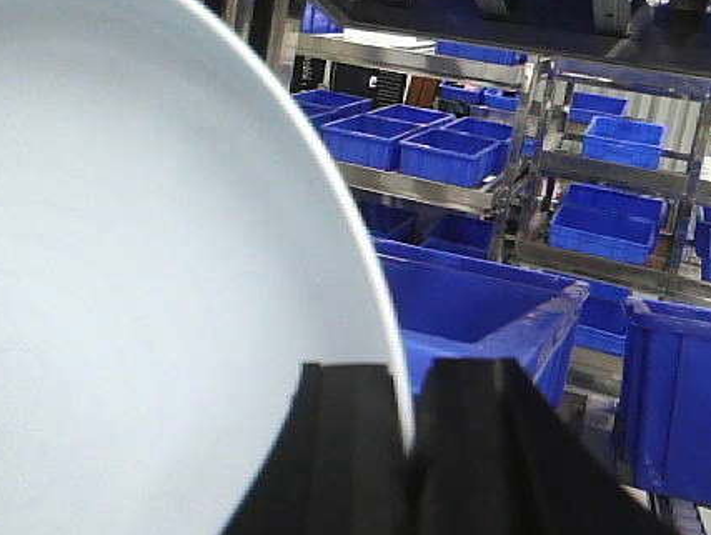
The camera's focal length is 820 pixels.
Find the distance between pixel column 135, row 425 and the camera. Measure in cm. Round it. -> 16 centimeters
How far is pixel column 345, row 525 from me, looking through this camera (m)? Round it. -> 0.08 meters
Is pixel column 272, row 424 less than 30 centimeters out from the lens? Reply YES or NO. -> YES
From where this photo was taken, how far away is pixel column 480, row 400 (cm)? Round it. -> 11 centimeters
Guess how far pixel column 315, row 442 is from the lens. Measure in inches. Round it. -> 4 inches
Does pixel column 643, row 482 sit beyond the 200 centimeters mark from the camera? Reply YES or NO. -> NO
